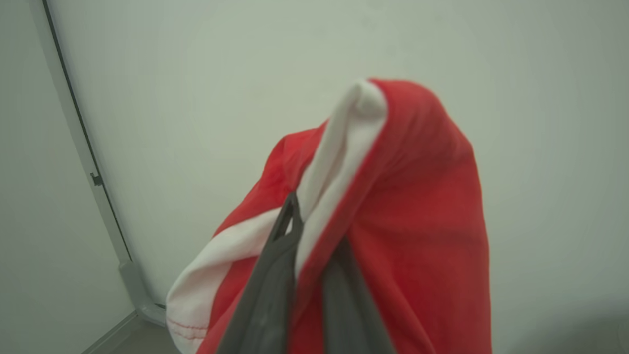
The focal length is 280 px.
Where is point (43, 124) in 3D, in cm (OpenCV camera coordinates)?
(-63.9, -12.3, 64.9)

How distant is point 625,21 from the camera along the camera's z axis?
29.0cm

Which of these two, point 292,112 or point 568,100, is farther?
point 292,112

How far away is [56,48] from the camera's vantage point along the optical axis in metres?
0.668

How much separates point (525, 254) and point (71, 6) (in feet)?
3.370

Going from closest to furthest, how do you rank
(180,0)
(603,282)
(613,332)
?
(613,332) → (603,282) → (180,0)

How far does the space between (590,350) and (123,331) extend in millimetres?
1061

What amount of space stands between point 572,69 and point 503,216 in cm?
20.8

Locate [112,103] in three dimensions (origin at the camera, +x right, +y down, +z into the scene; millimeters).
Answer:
(-477, -174, 663)

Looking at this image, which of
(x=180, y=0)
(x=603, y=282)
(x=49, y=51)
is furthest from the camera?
(x=49, y=51)

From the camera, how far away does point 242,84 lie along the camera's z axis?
514 mm

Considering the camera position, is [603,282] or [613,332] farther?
[603,282]

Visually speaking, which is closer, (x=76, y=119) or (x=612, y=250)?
(x=612, y=250)

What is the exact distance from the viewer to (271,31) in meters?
0.460

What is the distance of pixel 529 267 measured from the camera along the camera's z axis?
413mm

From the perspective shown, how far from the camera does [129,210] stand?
2.521ft

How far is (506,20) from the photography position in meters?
0.337

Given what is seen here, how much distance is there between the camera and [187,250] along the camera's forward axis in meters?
0.728

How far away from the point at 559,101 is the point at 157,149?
0.745 m

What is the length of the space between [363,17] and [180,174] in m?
0.503

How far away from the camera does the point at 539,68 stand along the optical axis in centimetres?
33.7

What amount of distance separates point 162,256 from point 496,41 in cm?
88.4

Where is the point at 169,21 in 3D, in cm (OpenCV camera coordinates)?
(-27.0, -29.1, 52.9)
